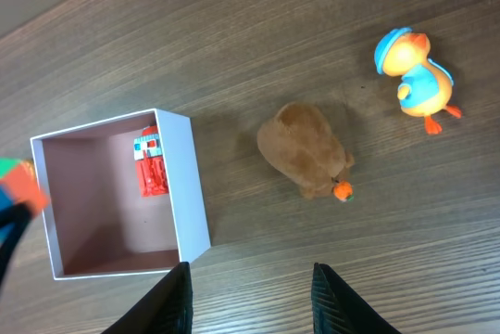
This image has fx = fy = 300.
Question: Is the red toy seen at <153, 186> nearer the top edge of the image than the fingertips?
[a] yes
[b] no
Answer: [a] yes

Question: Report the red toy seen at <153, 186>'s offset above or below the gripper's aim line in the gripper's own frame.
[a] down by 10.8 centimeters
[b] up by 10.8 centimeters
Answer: [a] down by 10.8 centimeters

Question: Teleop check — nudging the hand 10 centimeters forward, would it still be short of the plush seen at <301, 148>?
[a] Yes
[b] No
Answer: [a] Yes

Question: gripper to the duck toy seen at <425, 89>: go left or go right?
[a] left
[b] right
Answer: [b] right

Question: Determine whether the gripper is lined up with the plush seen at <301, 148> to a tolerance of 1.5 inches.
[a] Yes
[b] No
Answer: [b] No

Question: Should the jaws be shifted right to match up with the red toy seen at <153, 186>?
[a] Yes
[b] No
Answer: [b] No

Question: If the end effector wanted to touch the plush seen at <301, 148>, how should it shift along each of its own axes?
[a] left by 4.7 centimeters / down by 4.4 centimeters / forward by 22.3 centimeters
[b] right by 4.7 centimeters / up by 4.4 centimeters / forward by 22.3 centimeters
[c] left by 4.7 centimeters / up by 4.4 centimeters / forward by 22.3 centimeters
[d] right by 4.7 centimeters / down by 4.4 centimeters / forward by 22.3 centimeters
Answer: [d] right by 4.7 centimeters / down by 4.4 centimeters / forward by 22.3 centimeters

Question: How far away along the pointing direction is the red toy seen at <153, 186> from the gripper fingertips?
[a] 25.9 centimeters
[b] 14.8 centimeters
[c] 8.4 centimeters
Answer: [a] 25.9 centimeters

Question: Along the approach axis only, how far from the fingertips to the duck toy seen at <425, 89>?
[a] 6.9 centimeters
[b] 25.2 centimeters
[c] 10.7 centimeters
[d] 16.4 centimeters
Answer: [b] 25.2 centimeters

